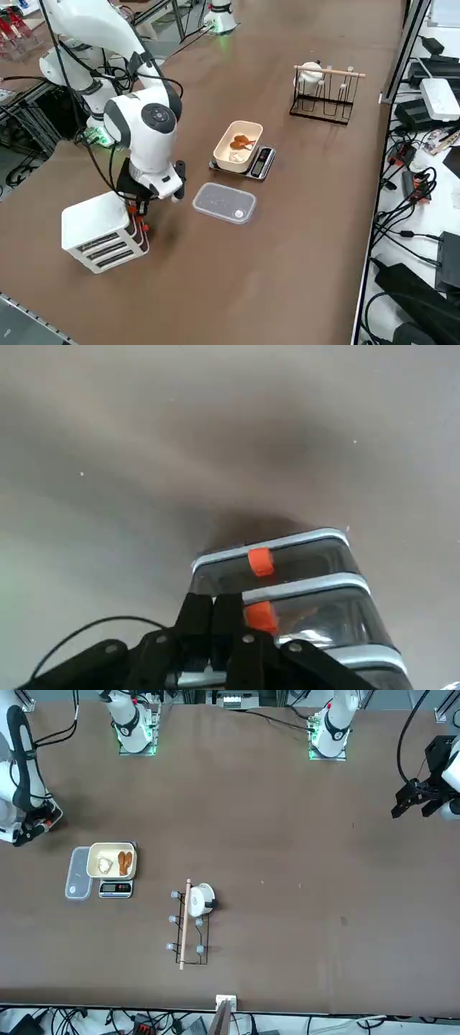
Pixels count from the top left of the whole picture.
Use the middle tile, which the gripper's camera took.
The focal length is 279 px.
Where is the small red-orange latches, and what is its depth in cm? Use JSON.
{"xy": [259, 561], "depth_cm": 19.7}
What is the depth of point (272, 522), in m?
0.21
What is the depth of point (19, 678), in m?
0.38
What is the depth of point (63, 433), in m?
0.19
